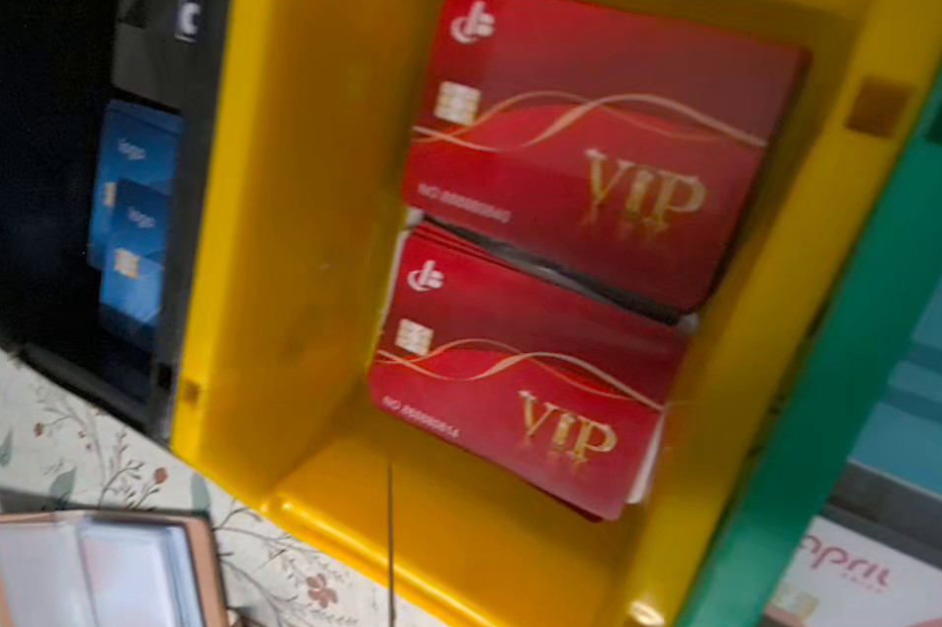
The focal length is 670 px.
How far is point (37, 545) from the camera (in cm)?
33.3
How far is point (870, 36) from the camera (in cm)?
9.0
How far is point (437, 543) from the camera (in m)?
0.192
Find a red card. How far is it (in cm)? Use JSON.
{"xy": [596, 124], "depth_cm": 16.1}
